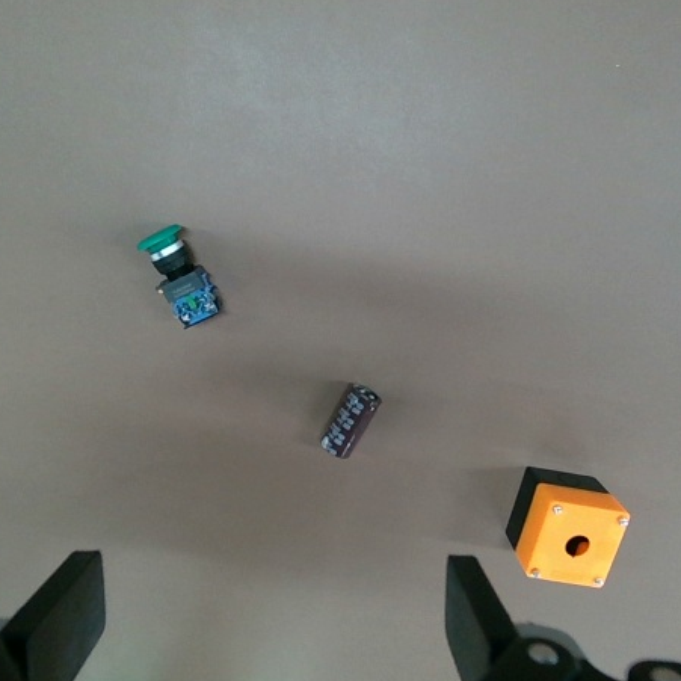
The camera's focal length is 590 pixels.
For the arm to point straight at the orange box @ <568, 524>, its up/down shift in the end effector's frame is 12.1 cm down.
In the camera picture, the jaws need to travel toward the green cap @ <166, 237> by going up.
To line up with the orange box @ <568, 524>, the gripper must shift right.
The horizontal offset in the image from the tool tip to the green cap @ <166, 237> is 10.5 cm left.
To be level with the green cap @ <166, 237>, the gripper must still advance 30.7 cm.
